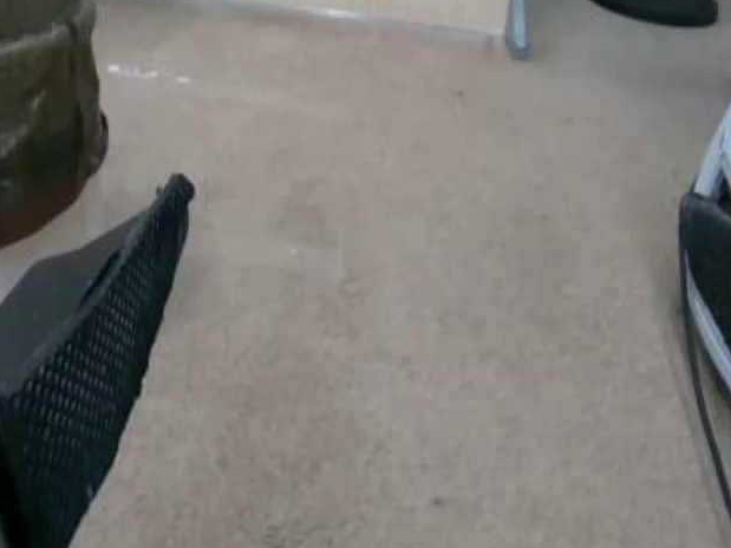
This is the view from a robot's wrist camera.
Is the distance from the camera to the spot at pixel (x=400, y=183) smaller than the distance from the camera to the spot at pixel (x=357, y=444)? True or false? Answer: false
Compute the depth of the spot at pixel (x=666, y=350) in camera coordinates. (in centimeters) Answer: 63.9
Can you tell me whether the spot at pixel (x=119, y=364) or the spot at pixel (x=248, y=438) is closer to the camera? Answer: spot at pixel (x=119, y=364)
